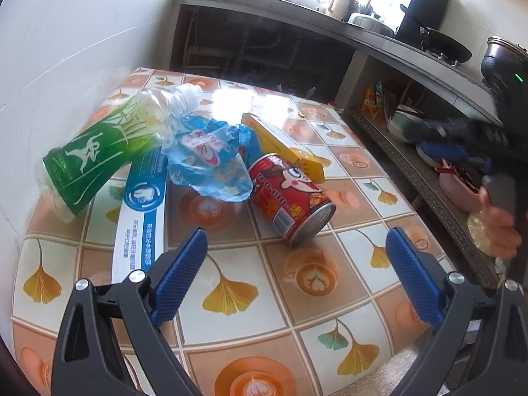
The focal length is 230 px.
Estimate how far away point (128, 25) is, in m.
0.387
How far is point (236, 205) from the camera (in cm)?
26.5
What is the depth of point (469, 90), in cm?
51.1
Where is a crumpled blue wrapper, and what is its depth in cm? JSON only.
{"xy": [209, 160], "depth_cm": 23.8}
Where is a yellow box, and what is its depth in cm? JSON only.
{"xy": [283, 145], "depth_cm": 30.3}
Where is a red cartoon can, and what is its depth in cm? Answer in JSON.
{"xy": [290, 200], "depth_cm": 22.0}
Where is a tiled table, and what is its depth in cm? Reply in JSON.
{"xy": [257, 293], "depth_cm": 18.7}
